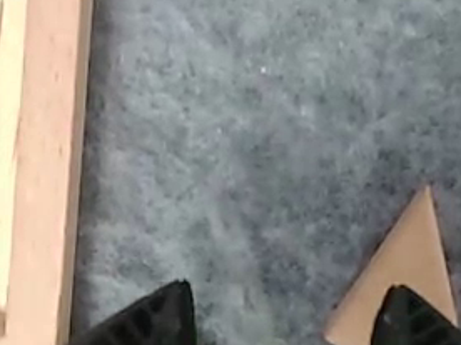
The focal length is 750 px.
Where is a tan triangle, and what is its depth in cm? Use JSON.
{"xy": [410, 259], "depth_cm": 13.9}
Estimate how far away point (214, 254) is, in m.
0.147
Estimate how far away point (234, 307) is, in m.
0.149
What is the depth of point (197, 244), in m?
0.147
